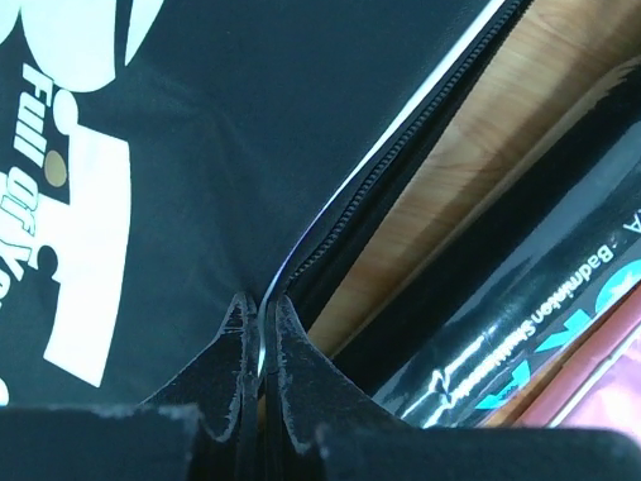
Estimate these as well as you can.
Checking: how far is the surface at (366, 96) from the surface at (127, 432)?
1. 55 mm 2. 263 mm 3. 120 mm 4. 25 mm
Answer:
3.
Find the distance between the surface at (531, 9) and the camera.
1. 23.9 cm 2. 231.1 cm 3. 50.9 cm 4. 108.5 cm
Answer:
1.
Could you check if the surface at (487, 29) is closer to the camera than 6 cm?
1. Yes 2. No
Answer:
2.
